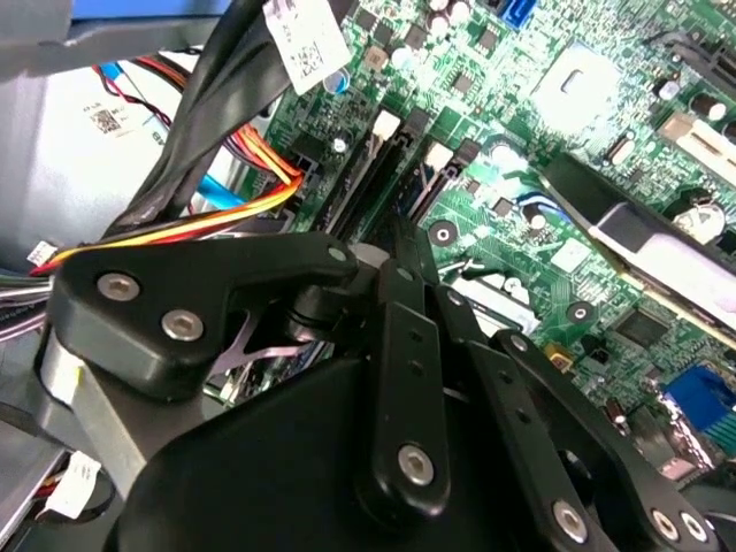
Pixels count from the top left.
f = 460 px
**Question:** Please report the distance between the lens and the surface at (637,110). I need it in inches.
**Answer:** 6.3 in.

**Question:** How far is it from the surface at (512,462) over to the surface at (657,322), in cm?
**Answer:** 16.9 cm.

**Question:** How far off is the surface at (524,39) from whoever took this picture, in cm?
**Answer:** 15.1 cm.

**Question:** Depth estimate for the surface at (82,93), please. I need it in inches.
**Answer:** 5.0 in.

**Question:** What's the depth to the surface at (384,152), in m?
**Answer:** 0.163 m.

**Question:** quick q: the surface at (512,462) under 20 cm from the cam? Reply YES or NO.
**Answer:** YES.

